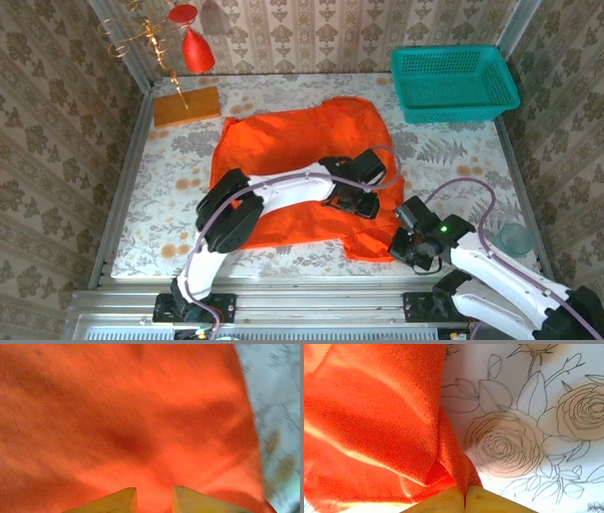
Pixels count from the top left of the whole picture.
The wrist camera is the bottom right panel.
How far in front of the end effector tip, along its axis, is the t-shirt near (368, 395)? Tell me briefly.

28 mm.

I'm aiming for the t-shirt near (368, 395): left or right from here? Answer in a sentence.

The answer is left.

